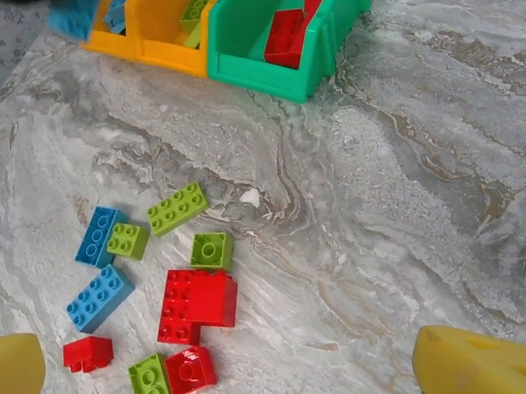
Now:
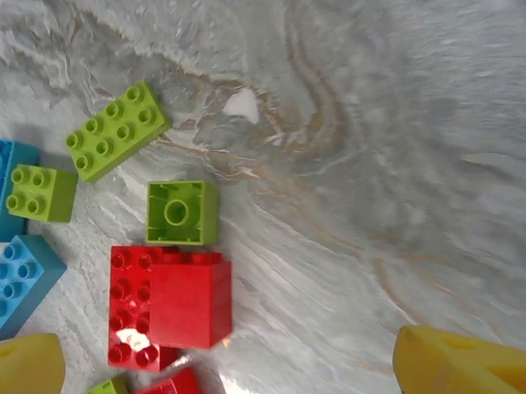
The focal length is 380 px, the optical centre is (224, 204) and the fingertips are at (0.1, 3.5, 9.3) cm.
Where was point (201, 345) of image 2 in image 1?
[217, 322]
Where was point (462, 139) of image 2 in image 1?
[366, 218]
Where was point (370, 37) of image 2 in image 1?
[321, 165]
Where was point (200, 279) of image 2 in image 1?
[219, 284]
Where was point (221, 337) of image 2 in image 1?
[228, 326]
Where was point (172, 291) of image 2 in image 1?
[202, 293]
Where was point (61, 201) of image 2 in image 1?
[139, 246]
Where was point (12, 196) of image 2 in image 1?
[111, 239]
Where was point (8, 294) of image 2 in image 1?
[99, 298]
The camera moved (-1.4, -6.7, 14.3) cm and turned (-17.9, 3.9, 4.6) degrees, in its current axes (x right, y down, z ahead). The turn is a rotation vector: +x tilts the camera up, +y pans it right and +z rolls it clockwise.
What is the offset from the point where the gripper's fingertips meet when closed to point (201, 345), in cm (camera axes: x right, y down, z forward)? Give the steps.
In image 1: (217, 322)
Lens distortion: small
Without the rotation = (217, 322) rotated by (17.9, -3.9, -4.6) degrees = (196, 201)
Disparity in y = 201 - 345 = -144 px
Pixels from centre = 201 - 204 = -3 px
Depth = (focal length · move down - pixels from centre · move ahead) / disparity = (380 · (-6.7) - (-3) · 14.3) / (-144) = (-2546 - (-42.9)) / (-144) = -2503.1 / (-144) = 17.4 cm
Right of the camera = (x - centre x) · depth / focal length = (201 - 224) · 17.4 / 380 = -1.1 cm
Down from the camera = (y - centre y) · depth / focal length = (345 - 204) · 17.4 / 380 = 6.5 cm
From the fingertips = (right, down, depth) - fingertips = (-1.1, 6.5, 17.4) - (0.1, 3.5, 9.3) = (-1.2, 3.0, 8.1) cm
Between the fingers? no
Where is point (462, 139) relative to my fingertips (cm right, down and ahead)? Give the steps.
In image 1: (366, 218)
Lens distortion: small
Without the rotation = (366, 218) rotated by (17.9, -3.9, -4.6) degrees = (338, 87)
Disparity in x = 338 - 462 = -124 px
Pixels from centre = 338 - 224 = 114 px
Depth = (focal length · move right - pixels from centre · move ahead) / disparity = (380 · (-1.4) - 114 · 14.3) / (-124) = (-532 - 1630.2) / (-124) = -2162.2 / (-124) = 17.4 cm
Right of the camera ≈ 11.1 cm
Down from the camera ≈ -3.0 cm
From the fingertips = (right, down, depth) - fingertips = (11.1, -3.0, 17.4) - (0.1, 3.5, 9.3) = (11.0, -6.5, 8.1) cm
Between the fingers? no
